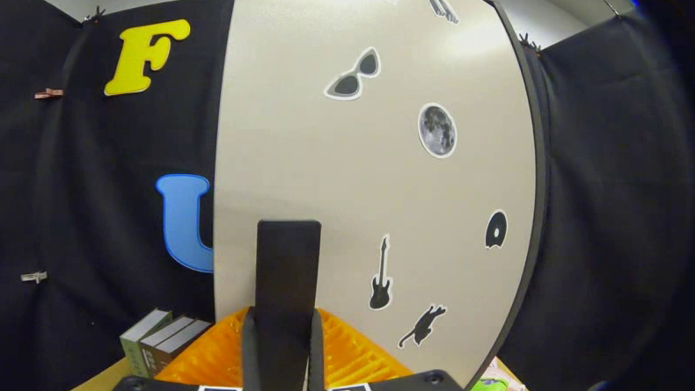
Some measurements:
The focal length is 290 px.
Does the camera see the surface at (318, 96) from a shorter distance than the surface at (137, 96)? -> Yes.
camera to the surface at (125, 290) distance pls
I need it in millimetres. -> That's 613 millimeters.
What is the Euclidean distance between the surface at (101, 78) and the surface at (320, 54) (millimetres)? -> Just about 953 millimeters.
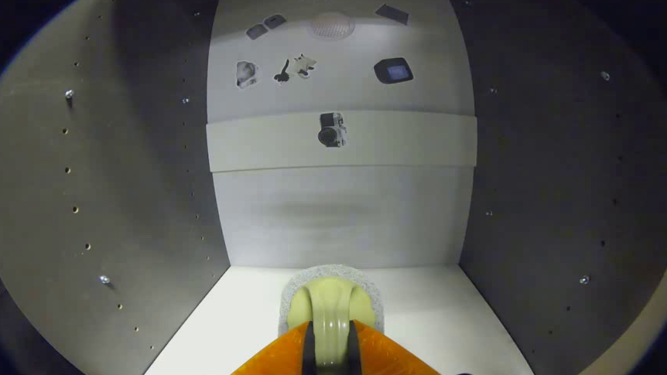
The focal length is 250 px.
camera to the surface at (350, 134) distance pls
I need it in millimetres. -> That's 285 millimeters.
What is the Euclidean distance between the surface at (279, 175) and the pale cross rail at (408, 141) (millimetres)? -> Just about 158 millimeters.
